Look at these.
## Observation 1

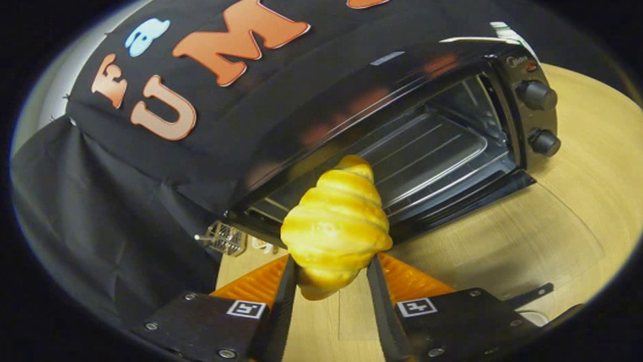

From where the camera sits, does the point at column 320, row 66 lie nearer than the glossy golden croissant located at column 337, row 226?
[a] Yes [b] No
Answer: b
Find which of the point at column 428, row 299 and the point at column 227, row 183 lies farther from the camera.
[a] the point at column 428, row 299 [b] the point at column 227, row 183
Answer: b
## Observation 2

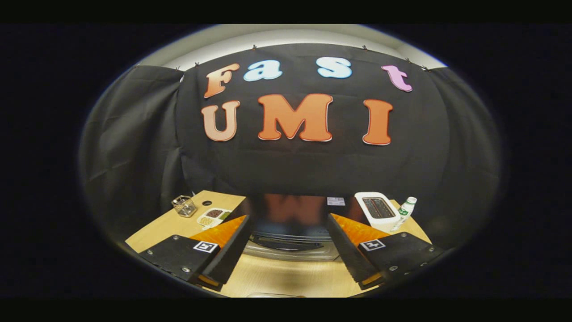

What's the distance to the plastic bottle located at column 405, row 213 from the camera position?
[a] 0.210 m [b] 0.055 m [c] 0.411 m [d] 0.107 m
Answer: c
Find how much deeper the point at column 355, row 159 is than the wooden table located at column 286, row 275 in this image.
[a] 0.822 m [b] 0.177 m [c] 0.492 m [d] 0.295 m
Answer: c
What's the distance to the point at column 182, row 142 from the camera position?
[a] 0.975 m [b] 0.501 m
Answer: a
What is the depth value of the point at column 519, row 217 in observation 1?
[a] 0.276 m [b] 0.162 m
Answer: b
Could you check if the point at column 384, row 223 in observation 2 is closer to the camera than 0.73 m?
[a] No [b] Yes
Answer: b
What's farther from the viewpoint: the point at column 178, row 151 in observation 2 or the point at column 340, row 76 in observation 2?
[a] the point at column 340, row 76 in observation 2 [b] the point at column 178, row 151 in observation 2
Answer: b
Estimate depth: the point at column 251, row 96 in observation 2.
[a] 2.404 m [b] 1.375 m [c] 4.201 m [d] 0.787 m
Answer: d
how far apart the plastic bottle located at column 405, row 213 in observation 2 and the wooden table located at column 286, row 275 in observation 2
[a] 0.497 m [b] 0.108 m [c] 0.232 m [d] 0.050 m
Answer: a
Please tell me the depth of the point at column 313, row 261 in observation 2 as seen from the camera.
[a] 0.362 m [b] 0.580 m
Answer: a
